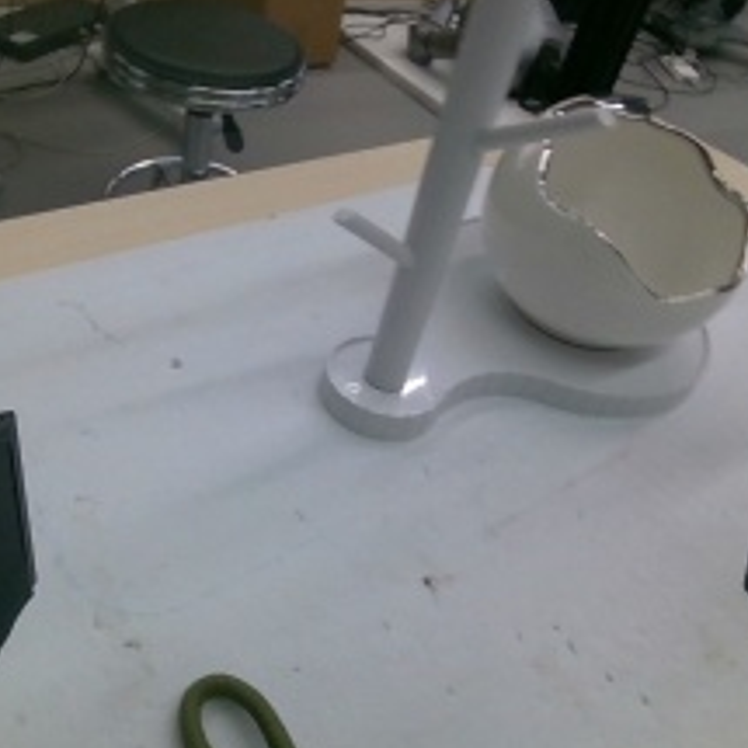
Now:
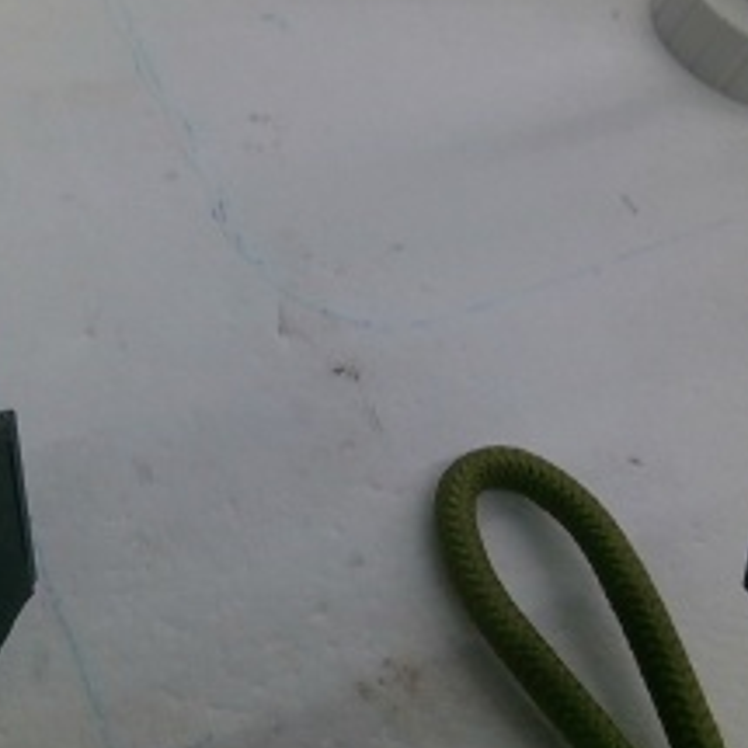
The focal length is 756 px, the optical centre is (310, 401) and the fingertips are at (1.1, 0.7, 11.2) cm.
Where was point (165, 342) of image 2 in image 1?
[30, 644]
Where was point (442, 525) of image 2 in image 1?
[182, 721]
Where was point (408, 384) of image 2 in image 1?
[168, 645]
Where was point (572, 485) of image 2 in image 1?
[249, 689]
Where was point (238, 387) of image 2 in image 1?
[72, 664]
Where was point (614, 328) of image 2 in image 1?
[287, 593]
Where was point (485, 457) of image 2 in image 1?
[205, 680]
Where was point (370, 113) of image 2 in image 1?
[148, 483]
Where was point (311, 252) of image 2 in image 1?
[113, 576]
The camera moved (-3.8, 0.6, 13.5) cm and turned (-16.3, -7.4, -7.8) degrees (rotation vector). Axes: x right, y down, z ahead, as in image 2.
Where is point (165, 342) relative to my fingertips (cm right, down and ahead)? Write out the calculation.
Same point in image 1: (30, 644)
Lens distortion: too large to triangulate
Depth by eye ~ 13.7 cm
Right of the camera = (x - centre x) * depth / focal length = (165 - 310) * 13.7 / 756 = -2.6 cm
Down from the camera = (y - centre y) * depth / focal length = (342 - 401) * 13.7 / 756 = -1.1 cm
Offset = (right, down, depth) - fingertips = (-2.6, -1.1, 13.7) - (1.1, 0.7, 11.2) = (-3.7, -1.8, 2.5) cm
If I closed now, would that point be between the fingertips? no
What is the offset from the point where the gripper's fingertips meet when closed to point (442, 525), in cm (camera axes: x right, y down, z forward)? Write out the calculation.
Same point in image 1: (182, 721)
Lens distortion: small
Without the rotation = (182, 721) rotated by (16.3, 7.4, 7.8) degrees = (262, 475)
Parallax in x = 262 - 442 = -180 px
Pixels from centre = 262 - 310 = -48 px
Depth = (focal length * move right - pixels from centre * move ahead) / parallax = (756 * (-3.8) - (-48) * 13.5) / (-180) = (-2872.8 - (-648)) / (-180) = -2224.8 / (-180) = 12.4 cm
Right of the camera = (x - centre x) * depth / focal length = (442 - 310) * 12.4 / 756 = 2.2 cm
Down from the camera = (y - centre y) * depth / focal length = (525 - 401) * 12.4 / 756 = 2.0 cm
Offset = (right, down, depth) - fingertips = (2.2, 2.0, 12.4) - (1.1, 0.7, 11.2) = (1.1, 1.3, 1.2) cm
If I closed now, would that point be between the fingertips? maybe
